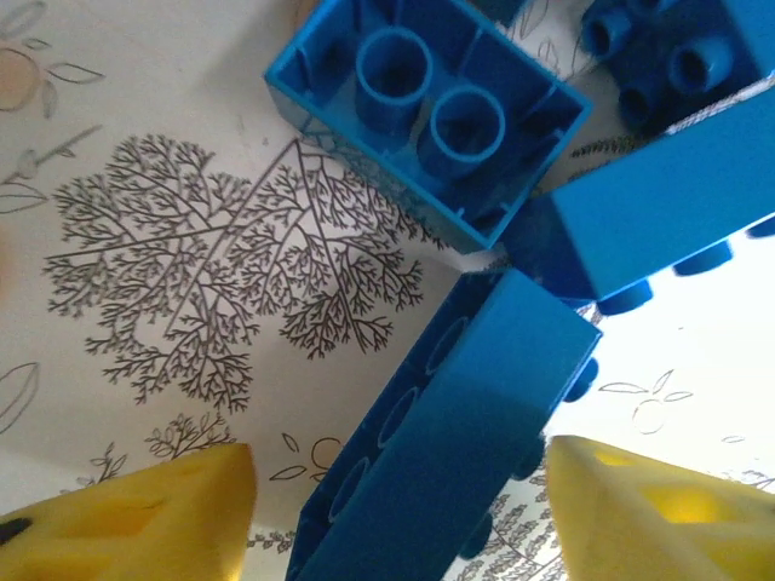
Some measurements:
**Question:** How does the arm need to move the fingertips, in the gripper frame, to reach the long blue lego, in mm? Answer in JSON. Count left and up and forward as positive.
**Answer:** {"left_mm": -10, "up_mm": 24, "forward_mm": -13}

